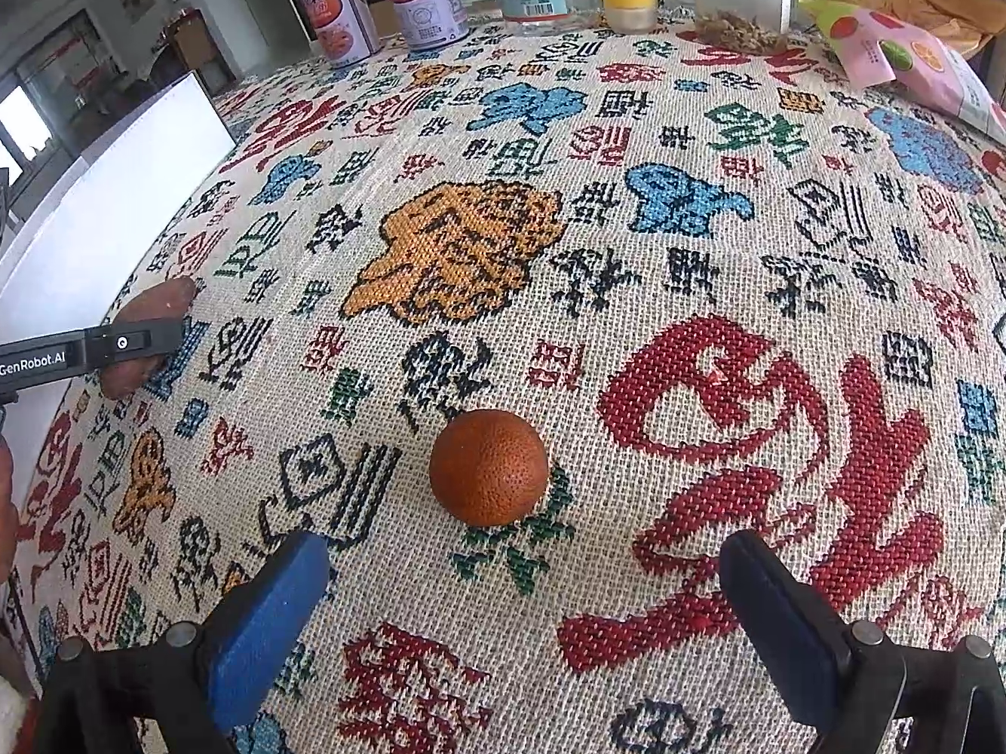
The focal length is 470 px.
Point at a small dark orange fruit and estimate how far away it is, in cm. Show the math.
Position in the image: (486, 461)
Endpoints: (429, 468), (547, 468)
Apparent size = 547 - 429 = 118 px
Real size: about 3.1 cm
Depth = focal length * real size / apparent size = 470 * 3.1 / 118 = 12.3 cm
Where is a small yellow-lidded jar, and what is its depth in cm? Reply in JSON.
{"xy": [633, 11], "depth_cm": 27.3}
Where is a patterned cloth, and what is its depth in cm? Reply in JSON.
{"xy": [759, 294], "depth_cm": 14.5}
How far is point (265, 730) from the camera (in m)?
0.105
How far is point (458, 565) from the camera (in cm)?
12.4
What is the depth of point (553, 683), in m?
0.104
